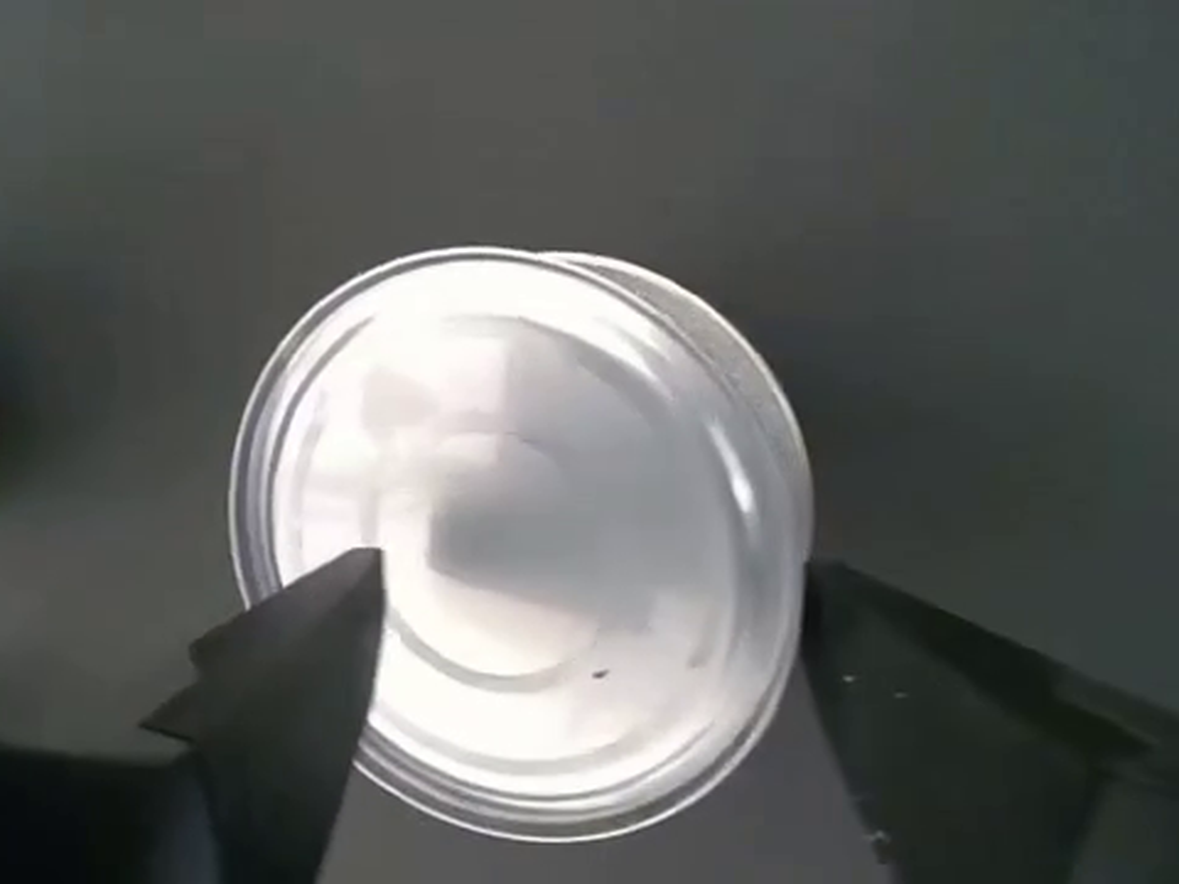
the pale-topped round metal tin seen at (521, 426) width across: 83 mm
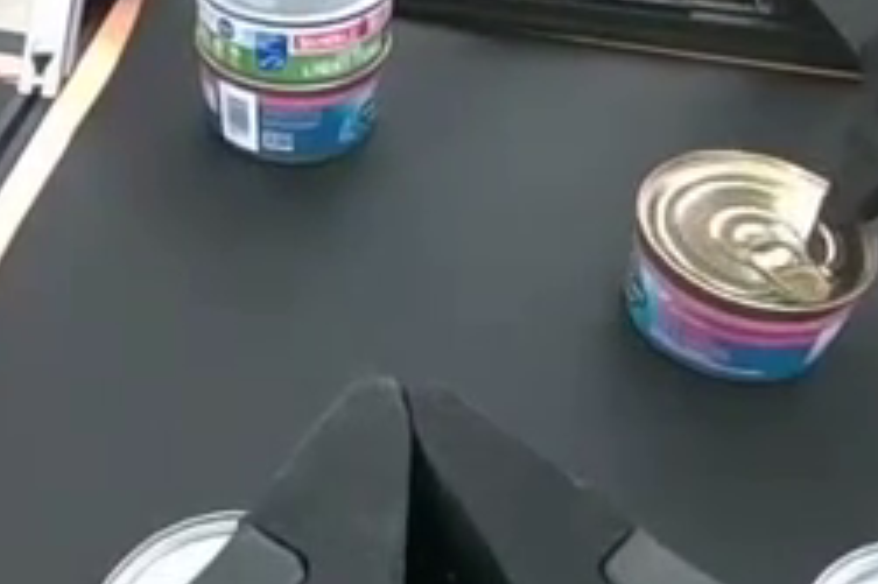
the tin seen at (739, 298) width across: 81 mm
